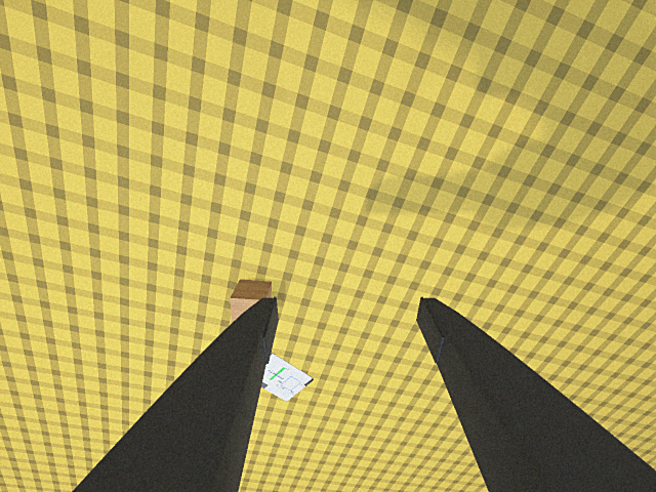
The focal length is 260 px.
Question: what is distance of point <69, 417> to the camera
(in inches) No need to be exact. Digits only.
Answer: 14

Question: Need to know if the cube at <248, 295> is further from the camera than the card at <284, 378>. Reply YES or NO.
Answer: NO.

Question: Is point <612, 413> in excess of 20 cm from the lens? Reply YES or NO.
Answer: YES.

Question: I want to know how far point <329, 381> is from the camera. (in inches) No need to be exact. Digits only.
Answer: 13

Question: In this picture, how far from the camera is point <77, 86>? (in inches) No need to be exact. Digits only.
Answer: 8

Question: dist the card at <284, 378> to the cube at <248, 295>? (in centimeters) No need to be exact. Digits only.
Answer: 14

